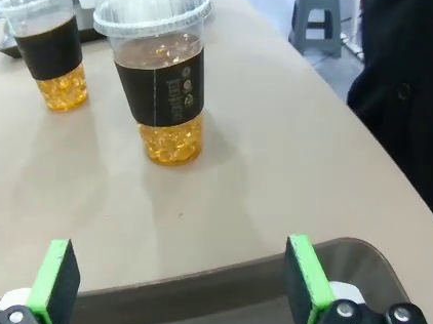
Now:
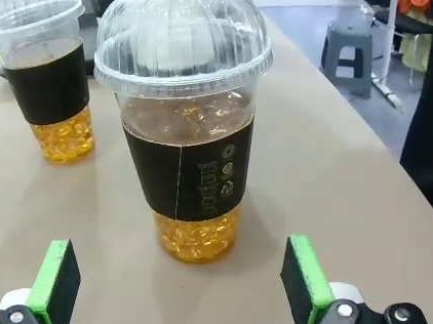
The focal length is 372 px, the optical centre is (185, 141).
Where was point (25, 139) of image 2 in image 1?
[29, 97]
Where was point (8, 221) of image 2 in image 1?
[25, 157]
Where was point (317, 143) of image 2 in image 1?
[267, 80]
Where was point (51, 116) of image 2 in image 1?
[54, 72]
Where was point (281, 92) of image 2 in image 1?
[239, 45]
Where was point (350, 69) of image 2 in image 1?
[320, 31]
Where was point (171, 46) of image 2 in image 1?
[144, 4]
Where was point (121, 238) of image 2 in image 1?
[116, 156]
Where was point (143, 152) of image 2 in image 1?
[129, 77]
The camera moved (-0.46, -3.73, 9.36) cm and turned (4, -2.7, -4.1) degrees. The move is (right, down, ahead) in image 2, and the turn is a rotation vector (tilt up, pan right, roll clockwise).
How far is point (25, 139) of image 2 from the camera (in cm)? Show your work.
In image 1: (29, 97)
Lens distortion: too large to triangulate
Depth ≈ 40.4 cm
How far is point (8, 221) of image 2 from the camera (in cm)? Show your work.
In image 1: (25, 157)
Lens distortion: too large to triangulate
Depth ≈ 29.4 cm
